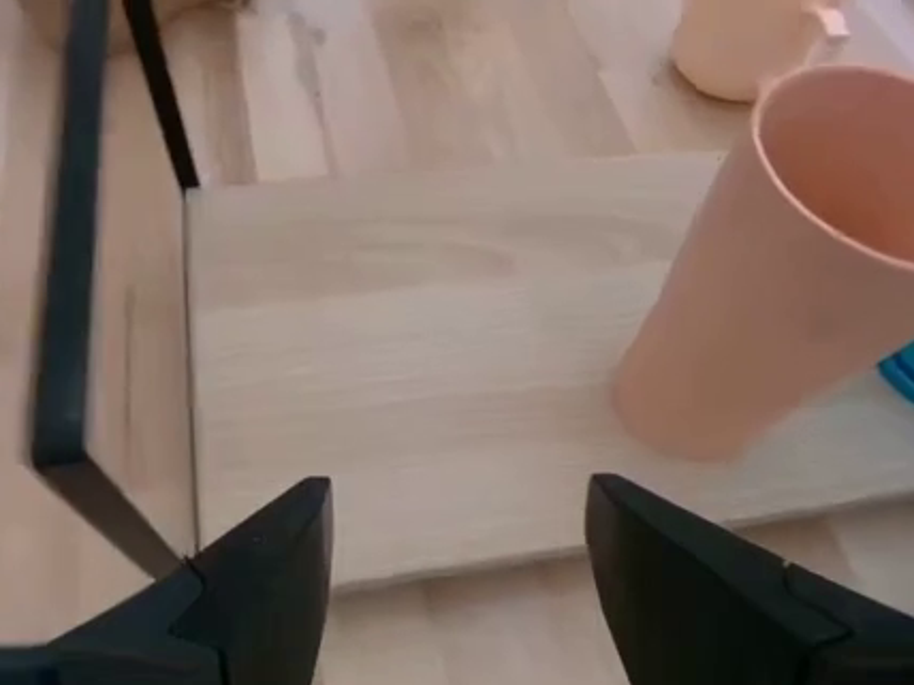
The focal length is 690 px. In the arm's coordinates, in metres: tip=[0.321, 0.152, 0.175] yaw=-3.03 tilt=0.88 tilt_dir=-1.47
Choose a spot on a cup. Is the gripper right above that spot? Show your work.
Cup: at (874, 212)
Where the gripper would land: (408, 671)
Gap right in the picture ≈ 0.142 m
Gap up in the picture ≈ 0.117 m
Picture right, in the arm's axes = (cos(yaw), sin(yaw)) = (cos(-3.03), sin(-3.03)) = (-0.994, -0.111)
Picture up, in the arm's axes = (-sin(yaw), cos(yaw)) = (0.111, -0.994)
Move = gap right * picture right + gap up * picture up = 0.142 * (-0.994, -0.111) + 0.117 * (0.111, -0.994) = (-0.128, -0.132) m
Goal = tip + move = (0.321, 0.152) + (-0.128, -0.132) = (0.193, 0.020) m
Length of the move = sqrt((-0.128)^2 + (-0.132)^2) = 0.184 m
Lined up (within 0.02 m)? 0.184 >= 0.02, so no
